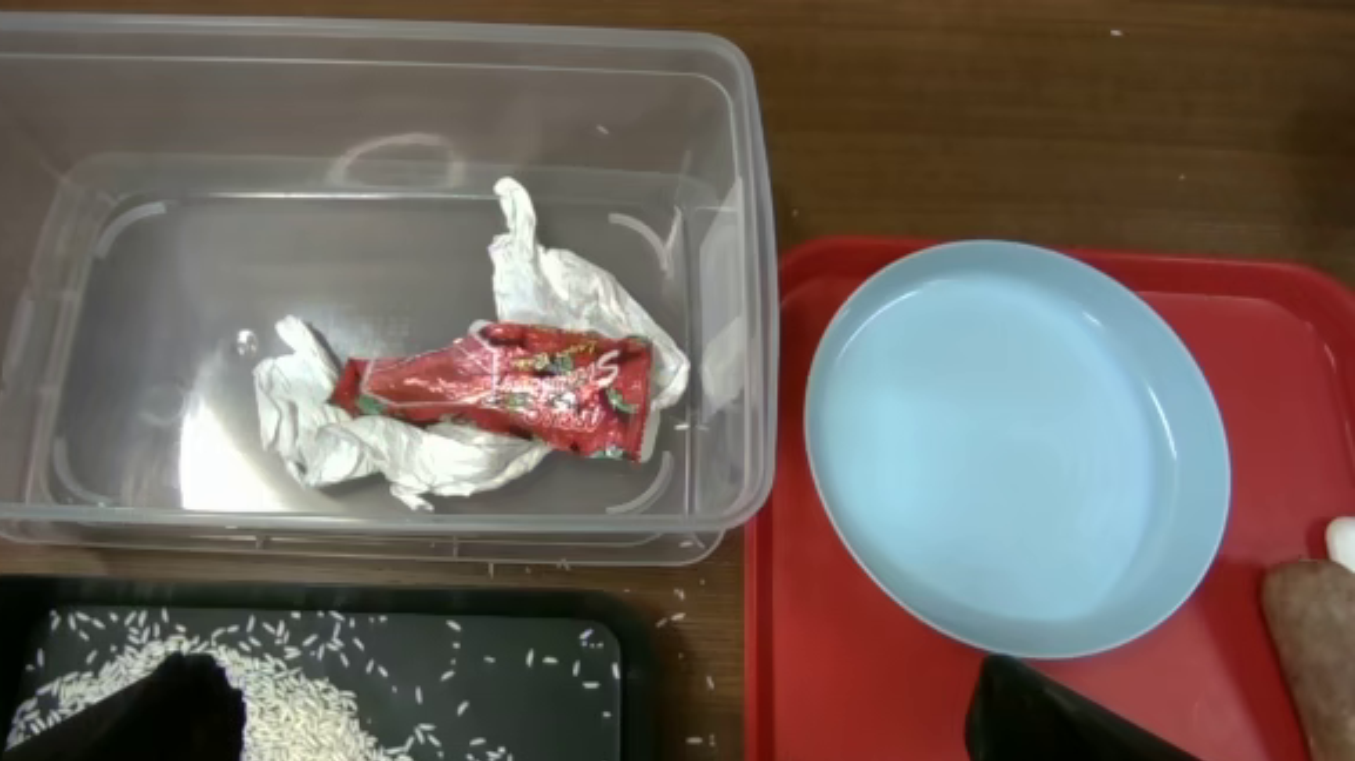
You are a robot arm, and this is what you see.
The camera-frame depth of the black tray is 12.4in.
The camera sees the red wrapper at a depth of 12.6in.
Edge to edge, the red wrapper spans 1.9in.
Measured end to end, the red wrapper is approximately 5.4in.
